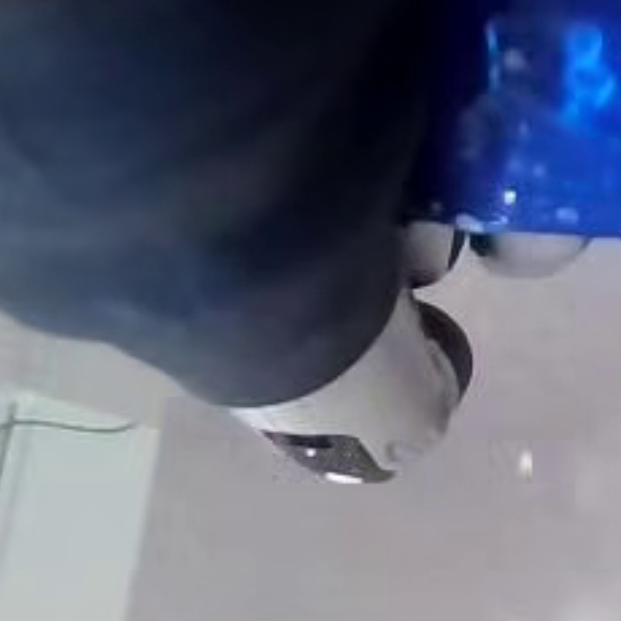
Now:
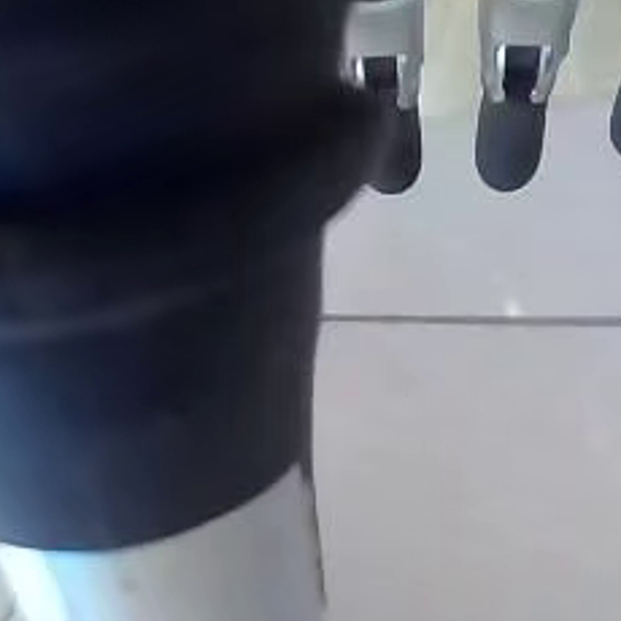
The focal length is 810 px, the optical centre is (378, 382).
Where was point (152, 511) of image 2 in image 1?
on the gripper
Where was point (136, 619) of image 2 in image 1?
moved
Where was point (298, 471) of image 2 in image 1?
on the gripper
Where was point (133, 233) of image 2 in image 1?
on the gripper
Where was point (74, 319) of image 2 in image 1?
on the gripper
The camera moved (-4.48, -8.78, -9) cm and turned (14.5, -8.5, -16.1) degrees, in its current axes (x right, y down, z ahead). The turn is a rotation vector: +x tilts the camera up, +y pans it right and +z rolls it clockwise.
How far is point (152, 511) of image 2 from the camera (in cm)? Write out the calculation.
In image 1: it moves with the camera, so can't triangulate
Estimated depth ≈ 6.8 cm
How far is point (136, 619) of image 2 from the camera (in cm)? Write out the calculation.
In image 1: it moved, so can't triangulate
Estimated depth ≈ 7.2 cm
